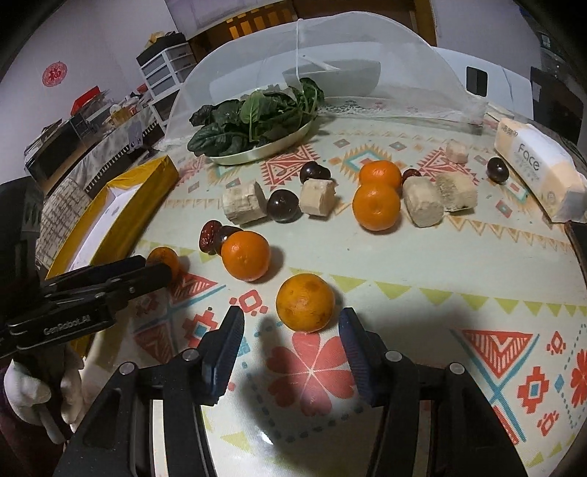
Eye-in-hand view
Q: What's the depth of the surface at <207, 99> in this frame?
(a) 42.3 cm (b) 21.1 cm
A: (a)
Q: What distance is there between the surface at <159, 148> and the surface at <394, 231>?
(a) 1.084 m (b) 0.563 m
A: (b)
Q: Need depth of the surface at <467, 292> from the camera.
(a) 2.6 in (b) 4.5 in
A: (b)
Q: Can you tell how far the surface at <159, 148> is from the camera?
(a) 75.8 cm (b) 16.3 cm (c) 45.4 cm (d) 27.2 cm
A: (c)
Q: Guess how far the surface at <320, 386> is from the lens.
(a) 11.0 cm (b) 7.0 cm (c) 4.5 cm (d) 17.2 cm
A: (a)
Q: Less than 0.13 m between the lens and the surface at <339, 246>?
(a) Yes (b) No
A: (b)
